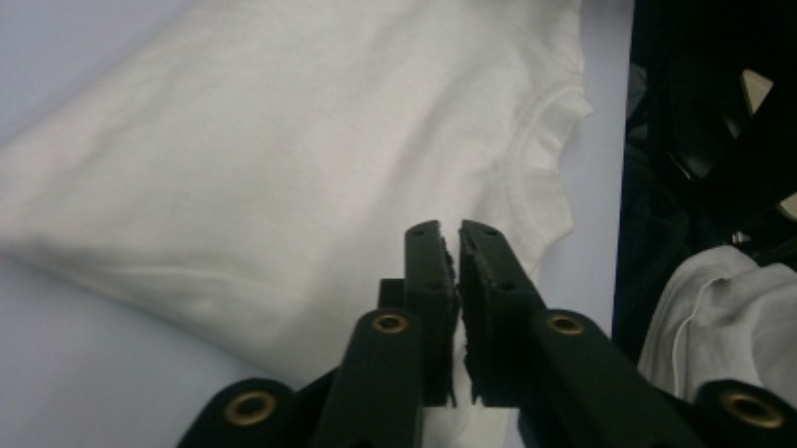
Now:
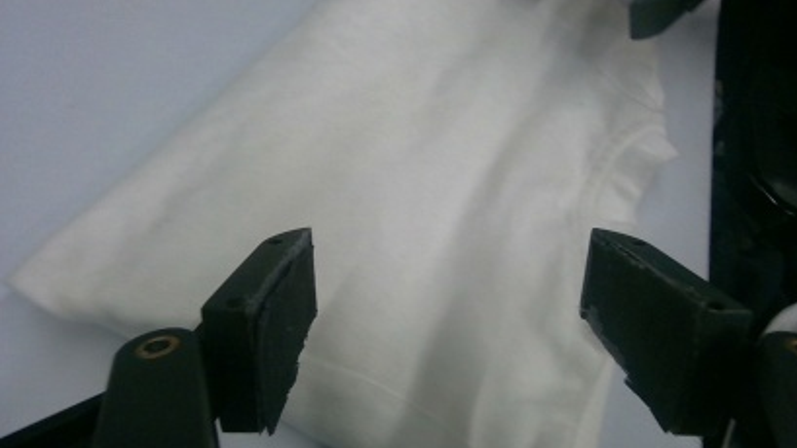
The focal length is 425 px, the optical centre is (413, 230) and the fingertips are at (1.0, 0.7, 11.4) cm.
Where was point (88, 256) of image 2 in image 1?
[16, 187]
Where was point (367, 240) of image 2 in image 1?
[306, 178]
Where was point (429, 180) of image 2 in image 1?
[366, 127]
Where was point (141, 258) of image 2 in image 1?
[73, 189]
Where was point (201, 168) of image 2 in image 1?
[134, 107]
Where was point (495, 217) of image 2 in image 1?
[429, 162]
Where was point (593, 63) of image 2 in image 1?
[521, 28]
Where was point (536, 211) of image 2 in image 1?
[467, 158]
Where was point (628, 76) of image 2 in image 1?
[553, 43]
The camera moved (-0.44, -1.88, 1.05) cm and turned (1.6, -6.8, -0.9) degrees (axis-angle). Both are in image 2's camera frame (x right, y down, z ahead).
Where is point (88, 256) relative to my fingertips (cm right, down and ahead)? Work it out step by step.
In image 1: (16, 187)
Lens distortion: small
Corrected for the turn = (16, 187) rotated by (-1.6, 6.8, 0.9) degrees = (103, 197)
Disparity in y = 197 − 256 = -59 px
Pixels from centre = 197 − 230 = -33 px
Depth = (focal length × move down − pixels from centre × move ahead) / disparity = (425 × (-1.88) − (-33) × 1.05) / (-59) = (-799 − (-34.65)) / (-59) = -764.35 / (-59) = 13.0 cm
Right of the camera = (x − centre x) × depth / focal length = (88 − 413) × 13.0 / 425 = -9.9 cm
Down from the camera = (y − centre y) × depth / focal length = (256 − 230) × 13.0 / 425 = 0.8 cm
Offset = (right, down, depth) − fingertips = (-9.9, 0.8, 13.0) − (1.0, 0.7, 11.4) = (-10.9, 0.1, 1.6) cm
Would the fingertips close on that exact spot? no
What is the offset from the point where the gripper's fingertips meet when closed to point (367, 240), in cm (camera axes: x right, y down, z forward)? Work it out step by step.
In image 1: (306, 178)
Lens distortion: small
Corrected for the turn = (306, 178) rotated by (-1.6, 6.8, 0.9) degrees = (359, 190)
Disparity in y = 190 − 240 = -50 px
Pixels from centre = 190 − 230 = -40 px
Depth = (focal length × move down − pixels from centre × move ahead) / disparity = (425 × (-1.88) − (-40) × 1.05) / (-50) = (-799 − (-42)) / (-50) = -757 / (-50) = 15.1 cm
Right of the camera = (x − centre x) × depth / focal length = (367 − 413) × 15.1 / 425 = -1.6 cm
Down from the camera = (y − centre y) × depth / focal length = (240 − 230) × 15.1 / 425 = 0.4 cm
Offset = (right, down, depth) − fingertips = (-1.6, 0.4, 15.1) − (1.0, 0.7, 11.4) = (-2.6, -0.3, 3.7) cm
Would the fingertips close on that exact spot? no
